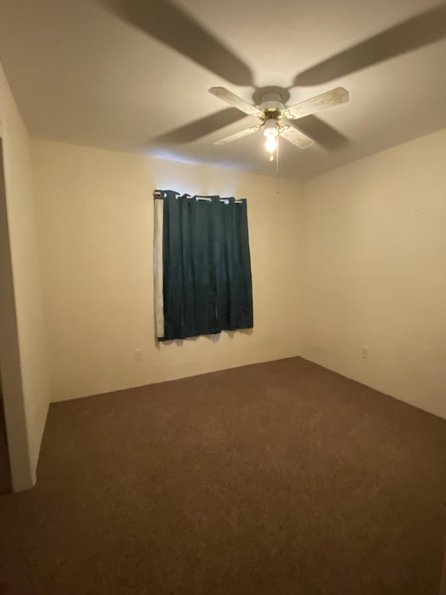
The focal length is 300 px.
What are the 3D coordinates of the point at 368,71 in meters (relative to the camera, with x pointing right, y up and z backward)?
(0.85, 1.31, -1.70)

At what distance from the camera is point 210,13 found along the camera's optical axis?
1.36 metres

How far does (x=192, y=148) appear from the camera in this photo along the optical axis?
2.92m

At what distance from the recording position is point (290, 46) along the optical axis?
5.02 feet

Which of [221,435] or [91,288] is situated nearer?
[221,435]

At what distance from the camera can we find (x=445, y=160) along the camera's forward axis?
94.2 inches

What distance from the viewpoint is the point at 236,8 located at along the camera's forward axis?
1.33 meters

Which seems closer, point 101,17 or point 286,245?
point 101,17

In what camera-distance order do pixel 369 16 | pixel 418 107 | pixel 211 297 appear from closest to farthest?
pixel 369 16 → pixel 418 107 → pixel 211 297

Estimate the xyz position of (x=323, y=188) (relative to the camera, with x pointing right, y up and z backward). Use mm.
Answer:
(1249, 1327, -3605)

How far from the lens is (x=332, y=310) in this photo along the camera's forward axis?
3607mm

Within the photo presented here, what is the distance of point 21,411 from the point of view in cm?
179

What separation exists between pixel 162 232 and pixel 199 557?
108 inches

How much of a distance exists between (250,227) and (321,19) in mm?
2411

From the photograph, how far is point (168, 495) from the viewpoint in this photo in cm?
176

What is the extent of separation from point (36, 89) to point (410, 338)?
11.5 feet

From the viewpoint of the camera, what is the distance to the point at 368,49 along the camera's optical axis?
60.5 inches

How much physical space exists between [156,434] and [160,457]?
296mm

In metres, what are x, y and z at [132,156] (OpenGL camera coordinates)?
(-0.91, 1.43, -3.14)

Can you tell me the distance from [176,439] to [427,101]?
3.04 metres

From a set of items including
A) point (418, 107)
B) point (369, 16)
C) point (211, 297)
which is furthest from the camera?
point (211, 297)

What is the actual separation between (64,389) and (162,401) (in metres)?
0.99

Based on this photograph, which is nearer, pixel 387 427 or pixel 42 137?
pixel 387 427
